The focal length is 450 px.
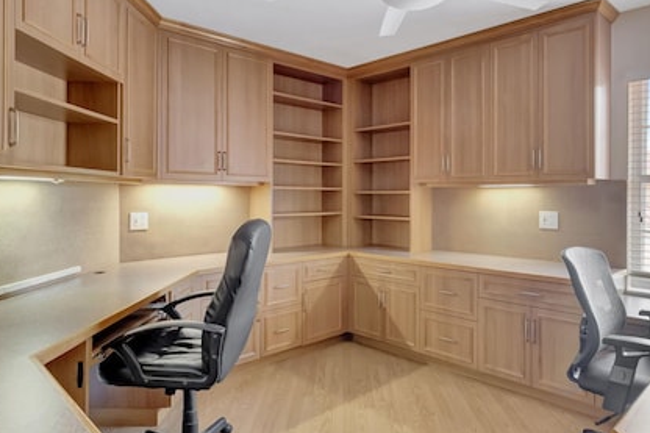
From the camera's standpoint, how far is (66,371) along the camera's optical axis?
1.67 meters

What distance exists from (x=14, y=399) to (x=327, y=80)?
377 centimetres

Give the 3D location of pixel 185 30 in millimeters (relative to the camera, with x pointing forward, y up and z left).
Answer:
(3143, 1311, 978)

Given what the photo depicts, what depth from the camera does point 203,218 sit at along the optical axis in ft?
12.2

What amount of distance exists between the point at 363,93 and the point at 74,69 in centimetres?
268

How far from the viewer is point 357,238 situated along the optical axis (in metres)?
4.37

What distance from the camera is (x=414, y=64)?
3.69 metres

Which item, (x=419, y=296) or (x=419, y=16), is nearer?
(x=419, y=16)

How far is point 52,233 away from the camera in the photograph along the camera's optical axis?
2551mm

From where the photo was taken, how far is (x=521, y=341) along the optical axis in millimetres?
2890

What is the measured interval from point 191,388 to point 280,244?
7.29 ft

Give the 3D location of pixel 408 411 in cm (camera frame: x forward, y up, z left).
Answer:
(274, -116, -50)

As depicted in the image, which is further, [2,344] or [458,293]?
[458,293]

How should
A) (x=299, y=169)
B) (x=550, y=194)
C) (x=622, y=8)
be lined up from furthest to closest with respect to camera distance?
(x=299, y=169) → (x=550, y=194) → (x=622, y=8)

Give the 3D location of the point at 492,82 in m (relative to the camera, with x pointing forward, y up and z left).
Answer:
(3.20, 0.98, -1.23)

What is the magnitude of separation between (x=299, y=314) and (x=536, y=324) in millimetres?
1744

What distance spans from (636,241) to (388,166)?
211 centimetres

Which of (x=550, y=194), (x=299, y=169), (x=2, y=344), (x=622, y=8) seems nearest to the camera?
(x=2, y=344)

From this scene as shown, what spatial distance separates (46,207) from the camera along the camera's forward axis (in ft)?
8.21

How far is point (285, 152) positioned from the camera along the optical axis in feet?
13.7

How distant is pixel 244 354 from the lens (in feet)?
10.9

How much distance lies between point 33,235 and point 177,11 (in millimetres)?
1622

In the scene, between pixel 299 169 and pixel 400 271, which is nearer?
pixel 400 271
